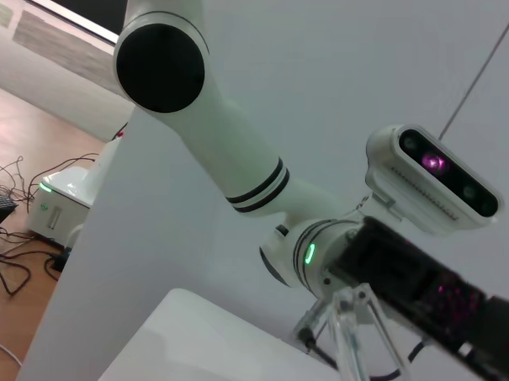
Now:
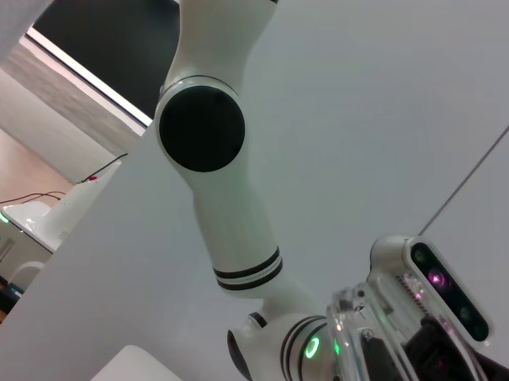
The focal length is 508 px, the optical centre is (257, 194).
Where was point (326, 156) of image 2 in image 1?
[334, 71]
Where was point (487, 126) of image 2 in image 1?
[501, 5]
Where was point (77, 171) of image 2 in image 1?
[108, 128]
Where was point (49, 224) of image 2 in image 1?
[89, 186]
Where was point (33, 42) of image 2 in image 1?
[39, 7]
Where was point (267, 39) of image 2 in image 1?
out of view
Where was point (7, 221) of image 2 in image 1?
[50, 190]
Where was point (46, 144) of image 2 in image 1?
[73, 108]
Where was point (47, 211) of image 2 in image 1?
[85, 174]
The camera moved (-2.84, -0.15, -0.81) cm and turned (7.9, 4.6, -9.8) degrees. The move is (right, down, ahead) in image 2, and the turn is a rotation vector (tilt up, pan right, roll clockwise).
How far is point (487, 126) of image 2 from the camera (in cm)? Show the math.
Match in image 1: (501, 5)
Lens distortion: small
With the camera's turn undone = (501, 5) rotated by (-7.9, -4.6, 9.8) degrees = (466, 123)
Disparity in x = 466 - 487 = -21 px
Pixels from centre = 466 - 257 = 209 px
Depth = (focal length * move right - pixels from centre * move ahead) / disparity = (508 * (-2.84) - 209 * (-0.81)) / (-21) = (-1442.72 - (-169.29)) / (-21) = -1273.43 / (-21) = 60.6 cm
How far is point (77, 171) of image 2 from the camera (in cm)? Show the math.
Match in image 1: (108, 128)
Lens distortion: small
With the camera's turn undone = (108, 128) rotated by (-7.9, -4.6, 9.8) degrees = (73, 169)
Disparity in x = 73 - 77 = -4 px, too small to triangulate
Depth by eye ≈ 263.9 cm
